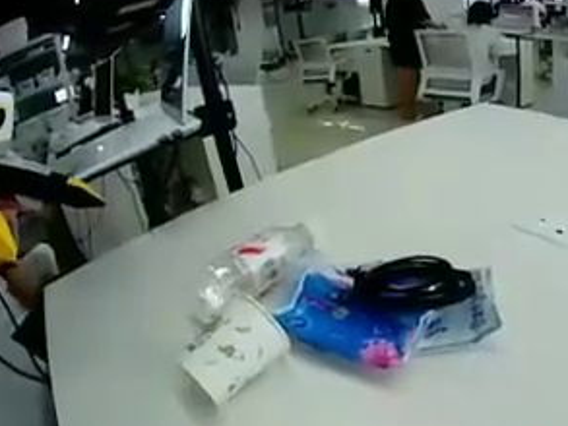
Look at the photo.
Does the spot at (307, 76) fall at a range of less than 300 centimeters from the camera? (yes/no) no
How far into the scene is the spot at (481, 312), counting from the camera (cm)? 31.9 centimeters
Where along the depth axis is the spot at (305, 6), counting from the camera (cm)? 519.0 centimeters
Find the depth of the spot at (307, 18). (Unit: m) 5.249 meters
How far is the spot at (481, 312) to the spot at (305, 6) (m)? 5.700 meters
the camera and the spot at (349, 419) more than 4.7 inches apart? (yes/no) yes
